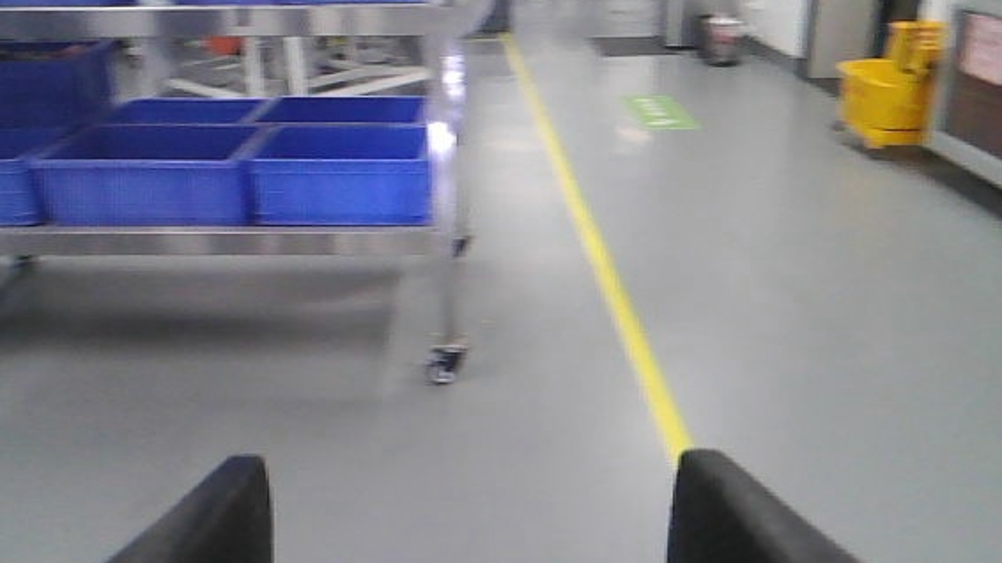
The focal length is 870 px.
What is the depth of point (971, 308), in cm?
246.9
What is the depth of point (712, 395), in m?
1.914
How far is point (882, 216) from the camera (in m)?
3.130
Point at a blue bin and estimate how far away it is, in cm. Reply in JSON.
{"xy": [328, 172], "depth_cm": 194.9}
